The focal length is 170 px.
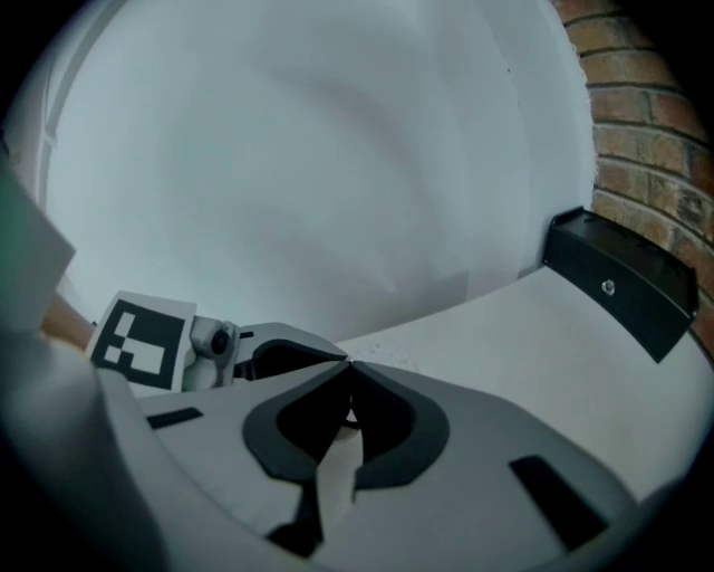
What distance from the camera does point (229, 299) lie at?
1.271 ft

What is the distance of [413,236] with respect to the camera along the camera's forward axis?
0.33 meters

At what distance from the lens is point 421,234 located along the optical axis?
1.068 feet

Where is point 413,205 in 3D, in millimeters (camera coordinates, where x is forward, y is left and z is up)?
(294, -107, 148)

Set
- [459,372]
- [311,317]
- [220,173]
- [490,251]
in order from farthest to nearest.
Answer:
[311,317] → [490,251] → [220,173] → [459,372]

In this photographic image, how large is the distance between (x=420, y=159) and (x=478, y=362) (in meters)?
0.32

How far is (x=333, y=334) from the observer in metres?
0.47

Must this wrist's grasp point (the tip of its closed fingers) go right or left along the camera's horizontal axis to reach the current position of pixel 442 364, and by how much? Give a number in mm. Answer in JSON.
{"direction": "right", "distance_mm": 99}

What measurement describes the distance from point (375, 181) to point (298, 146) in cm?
14.6

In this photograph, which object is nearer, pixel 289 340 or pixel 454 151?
pixel 289 340

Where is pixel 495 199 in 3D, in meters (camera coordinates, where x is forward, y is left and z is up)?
(0.245, -0.262, 0.158)

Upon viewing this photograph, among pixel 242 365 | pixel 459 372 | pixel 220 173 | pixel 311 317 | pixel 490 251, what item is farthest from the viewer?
pixel 311 317

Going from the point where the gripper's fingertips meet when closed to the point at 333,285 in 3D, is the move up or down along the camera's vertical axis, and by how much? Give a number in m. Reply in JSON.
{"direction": "up", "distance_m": 0.048}

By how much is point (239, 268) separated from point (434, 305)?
1.636ft

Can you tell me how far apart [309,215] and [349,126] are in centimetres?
16.9

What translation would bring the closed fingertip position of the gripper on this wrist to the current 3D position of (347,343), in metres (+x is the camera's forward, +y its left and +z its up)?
(0.131, 0.007, -0.035)

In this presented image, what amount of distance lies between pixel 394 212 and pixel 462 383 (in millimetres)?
287

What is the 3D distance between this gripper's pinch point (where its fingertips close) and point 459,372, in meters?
0.12

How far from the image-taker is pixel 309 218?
0.980 feet

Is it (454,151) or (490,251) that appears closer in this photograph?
(454,151)

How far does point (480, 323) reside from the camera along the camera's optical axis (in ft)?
0.59

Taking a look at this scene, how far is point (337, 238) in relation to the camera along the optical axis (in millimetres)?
324

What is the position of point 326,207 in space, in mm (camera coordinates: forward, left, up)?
(290, 56, 138)

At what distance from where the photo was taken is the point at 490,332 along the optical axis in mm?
163

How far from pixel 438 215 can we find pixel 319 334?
0.42 m

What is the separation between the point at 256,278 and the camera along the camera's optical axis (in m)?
0.36
